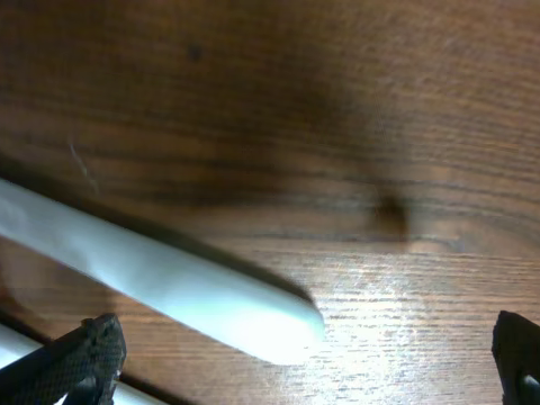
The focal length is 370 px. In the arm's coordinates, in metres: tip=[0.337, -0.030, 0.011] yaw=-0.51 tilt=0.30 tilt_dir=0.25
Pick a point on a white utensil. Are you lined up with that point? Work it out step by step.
White utensil: pixel (249, 314)
Spot straight below the gripper: (285, 301)
Offset right in the picture ≈ -0.012 m
Offset up in the picture ≈ -0.003 m
Picture right, in the arm's axes = (cos(yaw), sin(yaw)) = (cos(-0.51), sin(-0.51)) = (0.873, -0.488)
Picture up, in the arm's axes = (-sin(yaw), cos(yaw)) = (0.488, 0.873)
Move = offset right * picture right + offset up * picture up = -0.012 * (0.873, -0.488) + (-0.003) * (0.488, 0.873) = (-0.012, 0.003) m
Goal = tip + move = (0.337, -0.030) + (-0.012, 0.003) = (0.325, -0.027) m
Distance to move = sqrt((-0.012)^2 + 0.003^2) = 0.012 m
Lined up (within 0.02 m)? 0.012 < 0.02, so yes
